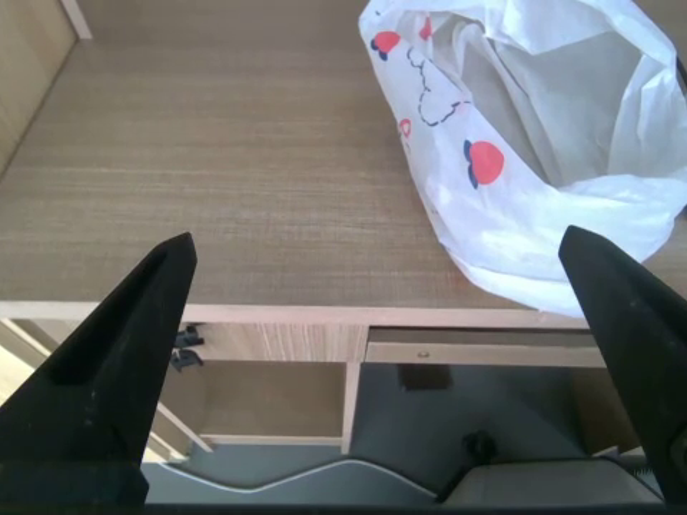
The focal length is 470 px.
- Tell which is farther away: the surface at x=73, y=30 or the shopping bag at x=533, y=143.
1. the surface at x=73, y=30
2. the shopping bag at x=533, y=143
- 1.
